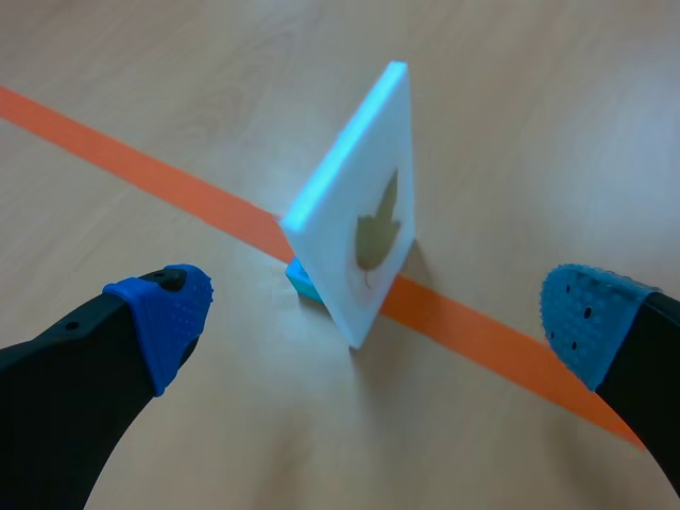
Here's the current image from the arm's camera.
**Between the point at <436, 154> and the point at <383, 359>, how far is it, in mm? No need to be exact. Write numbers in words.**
one hundred seven millimetres

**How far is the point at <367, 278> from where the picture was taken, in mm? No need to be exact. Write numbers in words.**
one hundred forty-seven millimetres

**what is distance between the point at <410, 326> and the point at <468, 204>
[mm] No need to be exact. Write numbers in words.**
sixty-six millimetres

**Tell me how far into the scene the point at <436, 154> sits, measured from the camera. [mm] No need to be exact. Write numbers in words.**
two hundred ten millimetres

